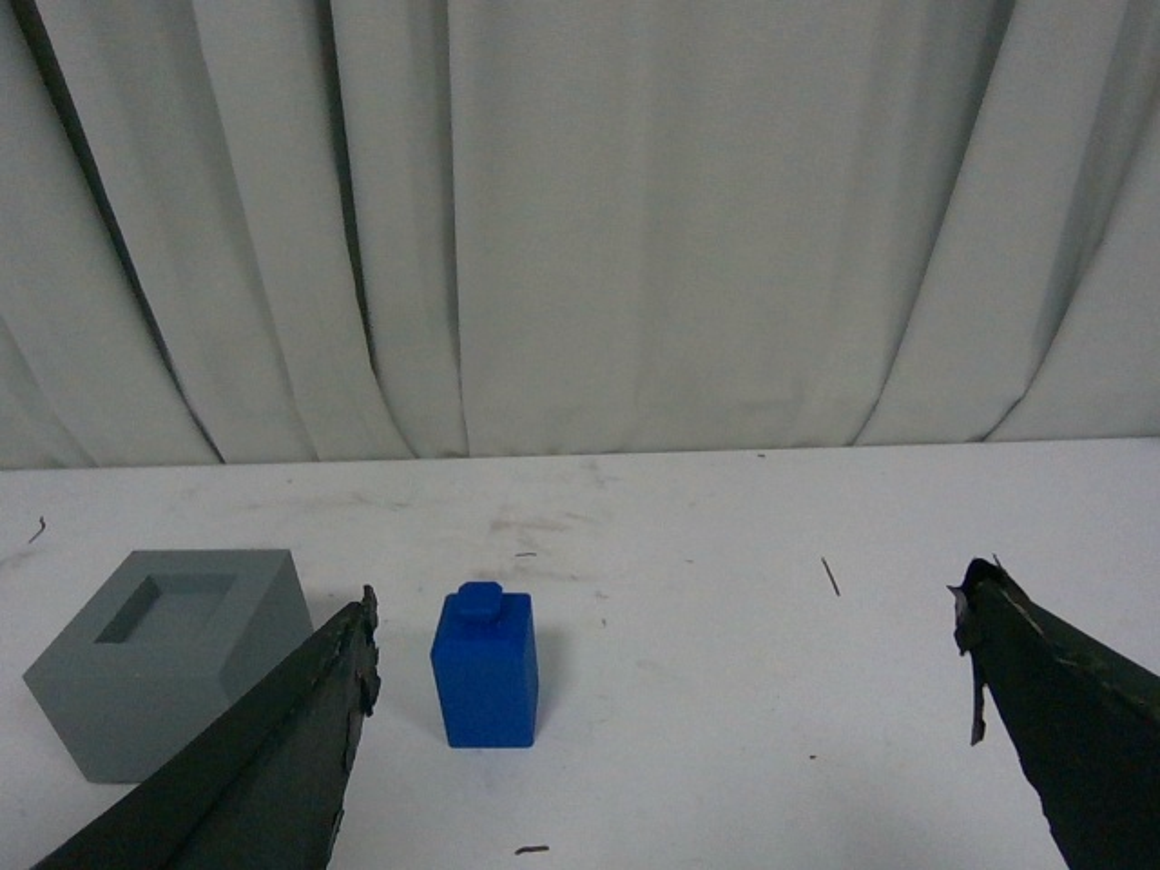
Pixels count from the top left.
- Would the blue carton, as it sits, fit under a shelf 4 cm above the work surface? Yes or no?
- No
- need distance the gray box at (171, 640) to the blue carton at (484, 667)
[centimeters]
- About 14.8 cm
